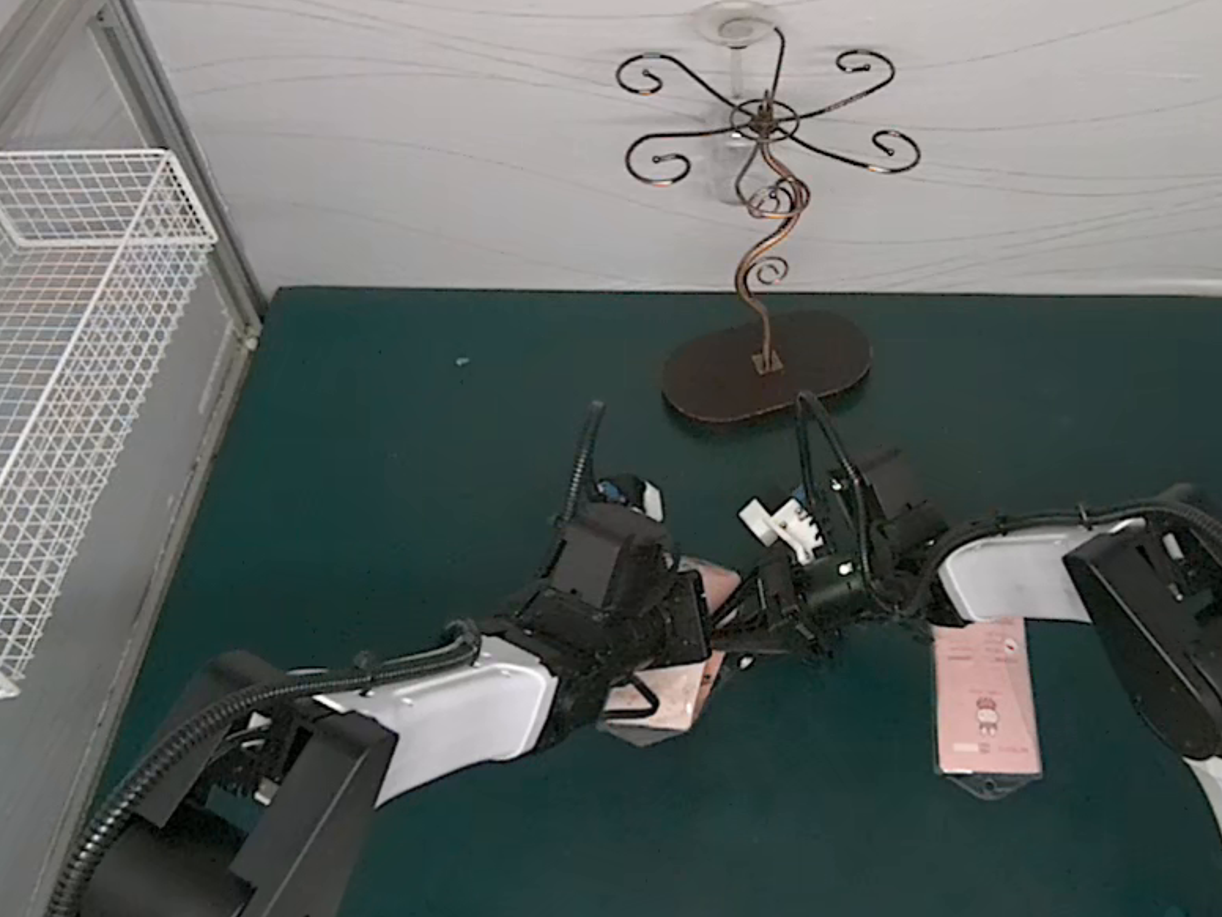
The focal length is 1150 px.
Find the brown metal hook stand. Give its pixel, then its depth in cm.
(791, 366), 116.8 cm
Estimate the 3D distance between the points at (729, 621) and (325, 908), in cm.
51.5
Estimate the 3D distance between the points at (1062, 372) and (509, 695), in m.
0.737
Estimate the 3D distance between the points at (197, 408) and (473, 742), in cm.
74.1
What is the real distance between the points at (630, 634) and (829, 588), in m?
0.188
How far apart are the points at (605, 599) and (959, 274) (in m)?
0.650
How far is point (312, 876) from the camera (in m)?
0.464
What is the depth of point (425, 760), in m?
0.557
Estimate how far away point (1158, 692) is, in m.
0.603
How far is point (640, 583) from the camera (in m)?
0.761
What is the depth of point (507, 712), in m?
0.630
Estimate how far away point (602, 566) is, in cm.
73.7
